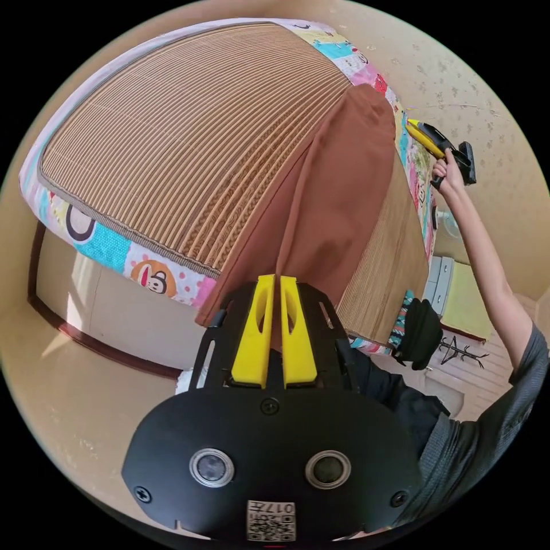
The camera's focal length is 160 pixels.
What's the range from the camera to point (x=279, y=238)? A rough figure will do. 255 mm.
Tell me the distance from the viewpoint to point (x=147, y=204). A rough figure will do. 153 mm.
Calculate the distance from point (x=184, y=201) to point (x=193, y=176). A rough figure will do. 39 mm.
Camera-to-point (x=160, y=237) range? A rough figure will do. 174 mm.
